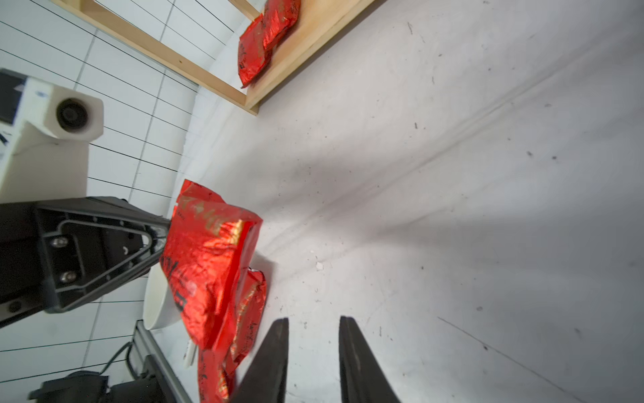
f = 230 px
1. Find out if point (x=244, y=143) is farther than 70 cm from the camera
No.
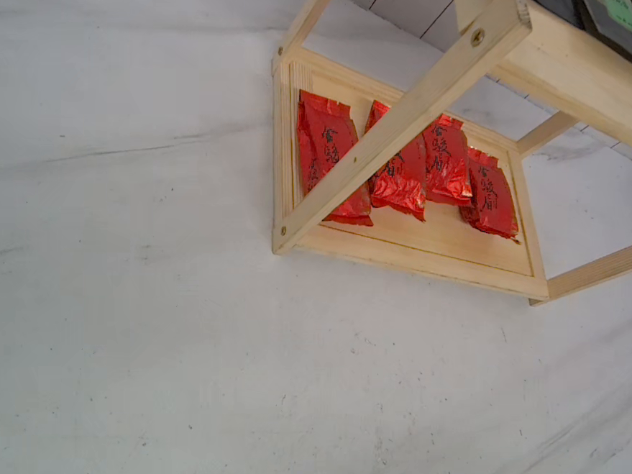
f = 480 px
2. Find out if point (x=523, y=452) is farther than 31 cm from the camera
Yes.
